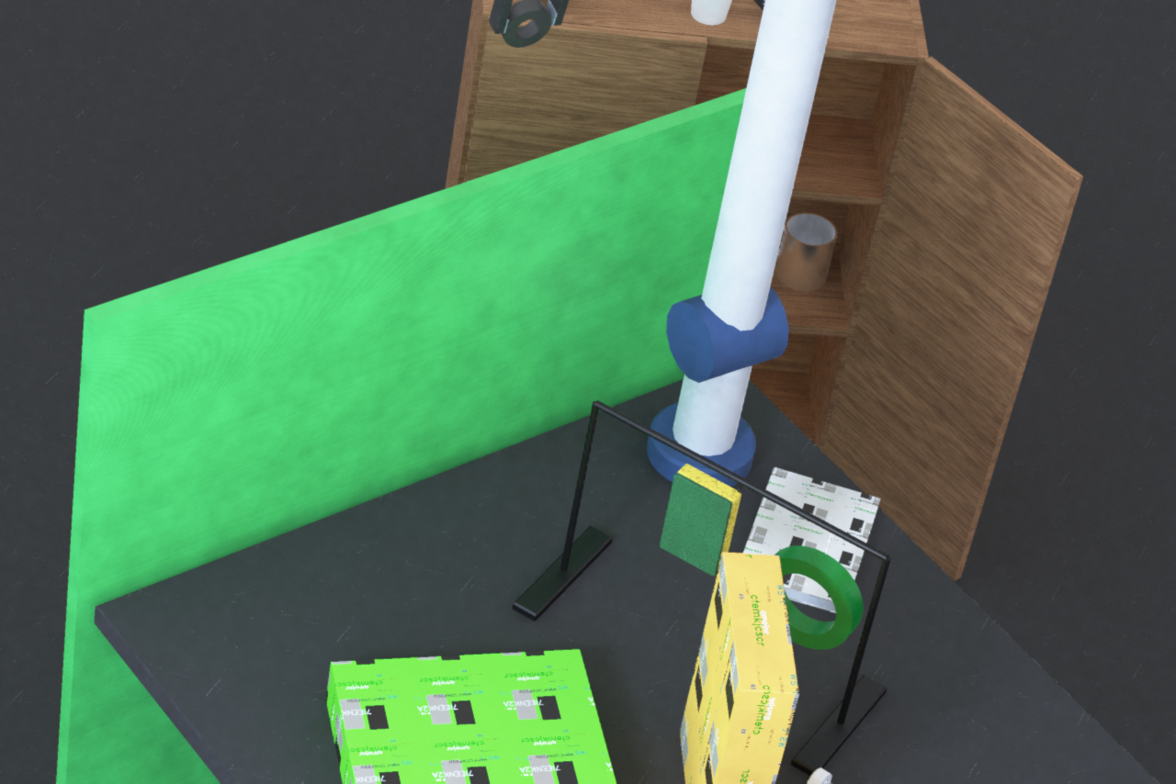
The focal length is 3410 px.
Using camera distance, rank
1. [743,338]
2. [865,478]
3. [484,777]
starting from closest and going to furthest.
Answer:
1. [484,777]
2. [743,338]
3. [865,478]

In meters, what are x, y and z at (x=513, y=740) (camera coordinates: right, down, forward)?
(-0.077, 0.358, 3.502)

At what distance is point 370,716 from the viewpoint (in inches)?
137.72

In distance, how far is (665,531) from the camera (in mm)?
3611

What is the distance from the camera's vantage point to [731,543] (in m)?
3.851

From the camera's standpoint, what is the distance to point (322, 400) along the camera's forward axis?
145.30 inches

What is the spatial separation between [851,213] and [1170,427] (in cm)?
67.0

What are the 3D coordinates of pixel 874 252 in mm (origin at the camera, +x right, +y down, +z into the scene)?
(405, -198, 4834)

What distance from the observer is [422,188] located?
5451 mm

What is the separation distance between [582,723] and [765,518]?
1.442 ft

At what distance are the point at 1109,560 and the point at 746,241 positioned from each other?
1.524m

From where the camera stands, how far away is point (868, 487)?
16.503ft

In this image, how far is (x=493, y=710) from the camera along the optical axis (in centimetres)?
352.9

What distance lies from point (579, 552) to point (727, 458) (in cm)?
22.8

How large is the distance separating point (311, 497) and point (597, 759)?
501 millimetres

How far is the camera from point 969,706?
3.713m

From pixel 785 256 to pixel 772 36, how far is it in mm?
1452

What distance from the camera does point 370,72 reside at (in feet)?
18.572

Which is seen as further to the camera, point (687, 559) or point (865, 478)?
point (865, 478)

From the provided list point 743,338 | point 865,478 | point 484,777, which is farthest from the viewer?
point 865,478

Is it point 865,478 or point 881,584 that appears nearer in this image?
point 881,584

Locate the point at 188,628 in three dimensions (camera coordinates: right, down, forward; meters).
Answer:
(-0.425, 0.252, 3.633)

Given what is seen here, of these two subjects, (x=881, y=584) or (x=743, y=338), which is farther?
(x=743, y=338)
